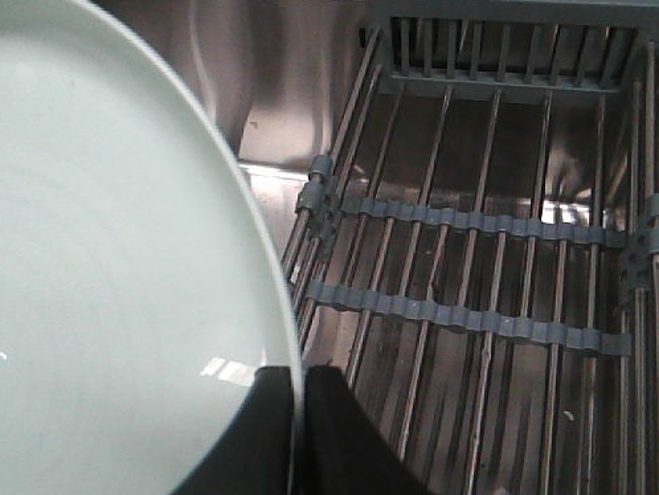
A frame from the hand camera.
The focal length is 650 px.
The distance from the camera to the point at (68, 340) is 158 mm.
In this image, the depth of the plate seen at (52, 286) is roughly 159 mm.
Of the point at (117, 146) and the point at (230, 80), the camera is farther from the point at (230, 80).
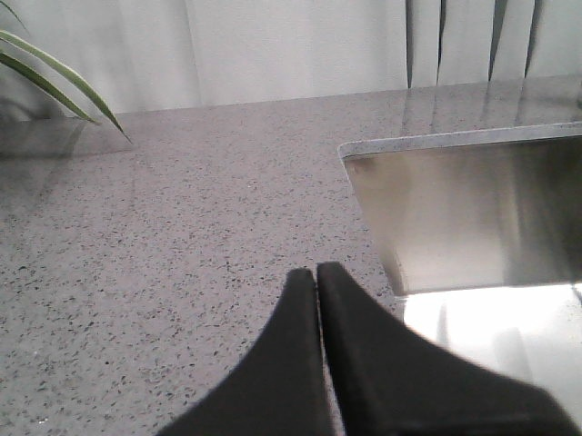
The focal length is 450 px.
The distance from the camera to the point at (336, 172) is 401 mm.
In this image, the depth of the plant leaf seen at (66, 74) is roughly 407 mm.
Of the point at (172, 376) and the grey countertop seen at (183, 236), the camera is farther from the grey countertop seen at (183, 236).
